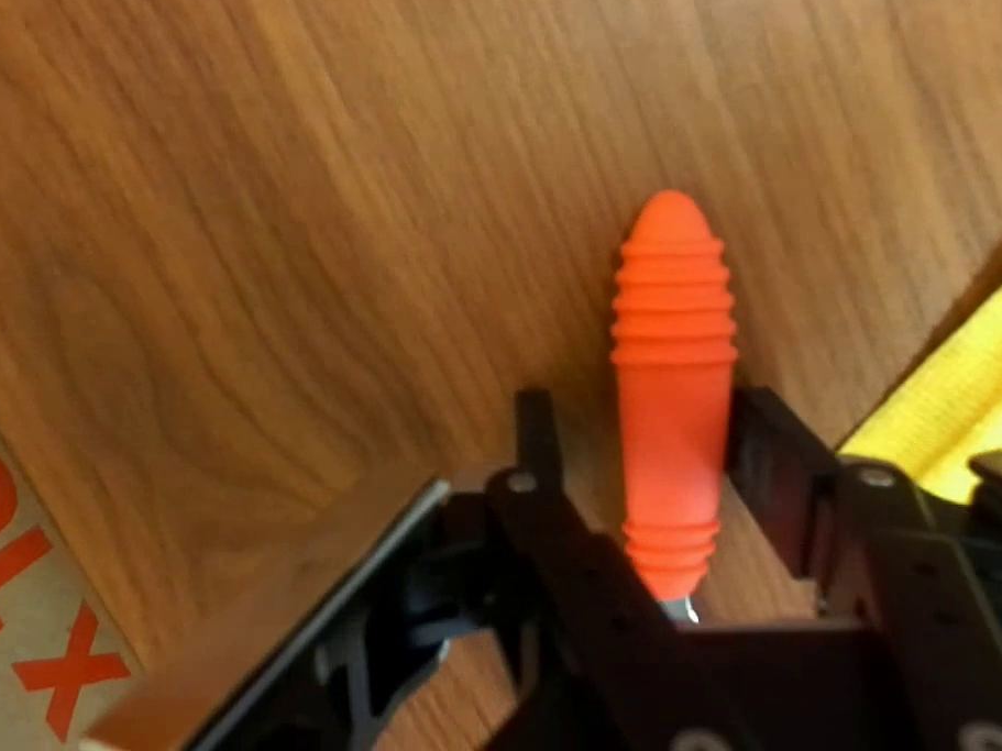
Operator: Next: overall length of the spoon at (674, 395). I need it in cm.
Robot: 8.3 cm.
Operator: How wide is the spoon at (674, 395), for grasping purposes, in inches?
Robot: 0.9 in.
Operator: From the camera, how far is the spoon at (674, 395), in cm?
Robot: 15.8 cm.
